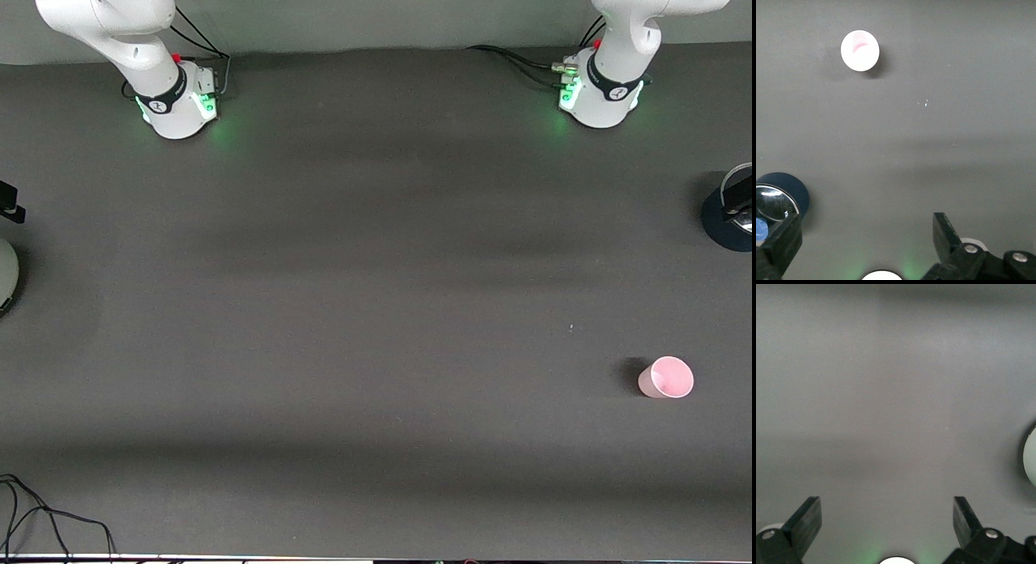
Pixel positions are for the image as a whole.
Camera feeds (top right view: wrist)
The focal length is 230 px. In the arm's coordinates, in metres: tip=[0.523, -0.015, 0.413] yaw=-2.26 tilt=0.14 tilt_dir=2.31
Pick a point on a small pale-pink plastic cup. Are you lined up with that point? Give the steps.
Small pale-pink plastic cup: pixel (860, 51)
Going straight down, the gripper lands at: (881, 129)
Gap right in the picture ≈ -0.044 m
Gap up in the picture ≈ 0.185 m
Picture right, in the arm's axes = (cos(yaw), sin(yaw)) = (cos(-2.26), sin(-2.26)) = (-0.636, -0.772)
Picture up, in the arm's axes = (-sin(yaw), cos(yaw)) = (0.772, -0.636)
Move = gap right * picture right + gap up * picture up = -0.044 * (-0.636, -0.772) + 0.185 * (0.772, -0.636) = (0.171, -0.084) m
Target = tip + move = (0.523, -0.015) + (0.171, -0.084) = (0.694, -0.099) m
Length of the move = sqrt(0.171^2 + (-0.084)^2) = 0.191 m
Lined up (within 0.02 m)? 0.191 >= 0.02, so no
